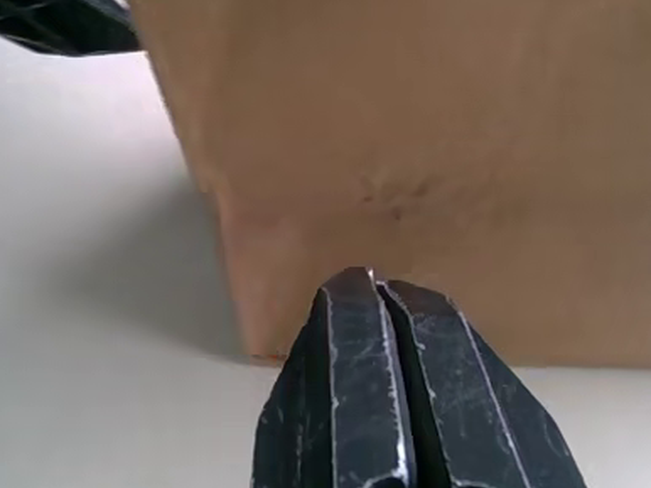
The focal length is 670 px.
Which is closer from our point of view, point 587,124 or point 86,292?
point 587,124

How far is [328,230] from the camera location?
144 mm

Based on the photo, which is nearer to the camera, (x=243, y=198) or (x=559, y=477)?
(x=559, y=477)

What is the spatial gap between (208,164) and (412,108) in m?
0.041

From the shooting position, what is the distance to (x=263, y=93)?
11.3 cm

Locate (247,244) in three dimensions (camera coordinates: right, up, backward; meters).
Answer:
(-0.018, 0.000, -0.150)

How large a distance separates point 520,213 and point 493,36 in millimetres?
47

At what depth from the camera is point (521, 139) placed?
4.74 inches

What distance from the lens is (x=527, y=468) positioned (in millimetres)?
60

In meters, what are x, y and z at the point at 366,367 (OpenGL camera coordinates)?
(0.004, -0.012, -0.068)

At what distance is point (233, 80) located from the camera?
0.110m

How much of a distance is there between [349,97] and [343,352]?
0.059 meters

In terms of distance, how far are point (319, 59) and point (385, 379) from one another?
2.36 inches

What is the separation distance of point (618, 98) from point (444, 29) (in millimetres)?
33

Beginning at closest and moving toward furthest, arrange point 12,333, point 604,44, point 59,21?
point 604,44
point 59,21
point 12,333

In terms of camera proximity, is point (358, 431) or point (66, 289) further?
point (66, 289)

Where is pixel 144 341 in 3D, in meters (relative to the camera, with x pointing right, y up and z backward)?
(-0.053, -0.029, -0.195)

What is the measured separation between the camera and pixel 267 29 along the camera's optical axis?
102 millimetres

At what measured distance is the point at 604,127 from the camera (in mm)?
116

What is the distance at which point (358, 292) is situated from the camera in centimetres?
8.0

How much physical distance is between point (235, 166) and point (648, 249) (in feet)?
0.304

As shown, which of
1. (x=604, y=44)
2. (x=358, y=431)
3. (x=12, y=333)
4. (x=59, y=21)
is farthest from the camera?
(x=12, y=333)

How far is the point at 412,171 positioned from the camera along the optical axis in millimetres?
129
